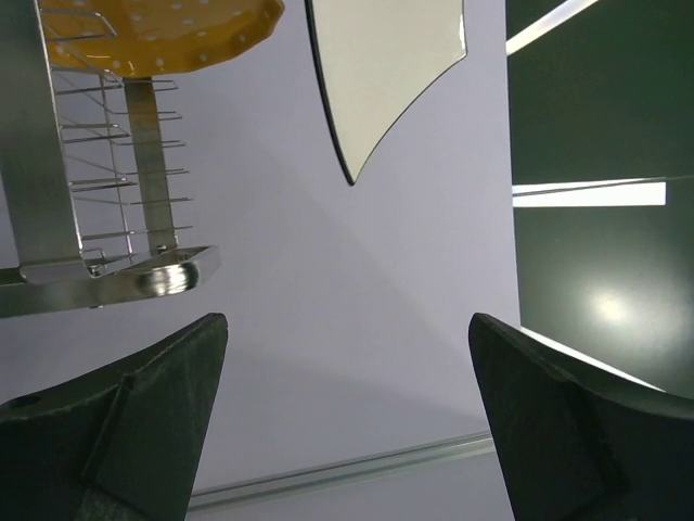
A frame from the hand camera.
Question: Estimate the real-world distance between the surface at (515, 100) and the surface at (643, 295). In feet, please. Format: JSON
Answer: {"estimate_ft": 2.7}

Question: Could you estimate how far the surface at (644, 98) is from the camera? In feet, please. Format: JSON
Answer: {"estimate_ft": 4.6}

Question: The surface at (548, 246) to the surface at (218, 140), how far? In feet, please. Format: JSON
Answer: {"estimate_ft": 4.1}

Question: Compare the surface at (444, 229) with the surface at (643, 295): which one is closer to the camera? Format: JSON
Answer: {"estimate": "surface at (444, 229)"}

